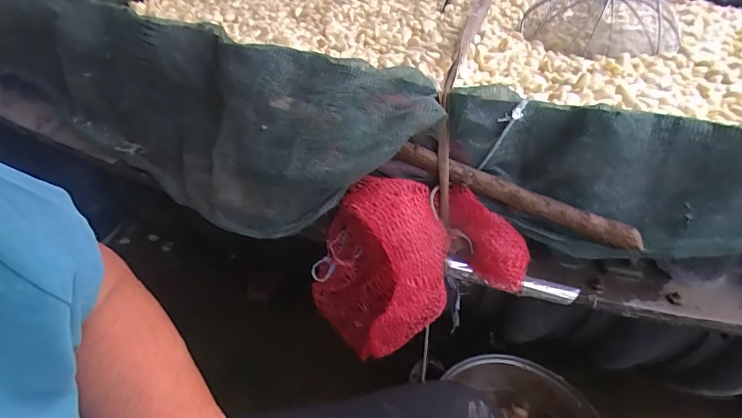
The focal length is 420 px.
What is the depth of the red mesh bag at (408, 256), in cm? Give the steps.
Edge pixels: (311, 268), (527, 267)
Physical size ≈ 24.4 cm
Size in pixels = sqrt((527 - 311)^2 + (268 - 267)^2) = 216 px
Distance from the camera = focal length * physical size / size in pixels = 420 * 24.4 / 216 = 47.4 cm
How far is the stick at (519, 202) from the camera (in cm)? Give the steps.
Edge pixels: (397, 151), (643, 244)
Physical size ≈ 28.8 cm
Size in pixels = sqrt((643 - 397)^2 + (244 - 151)^2) = 263 px
Distance from the camera = focal length * physical size / size in pixels = 420 * 28.8 / 263 = 46.0 cm
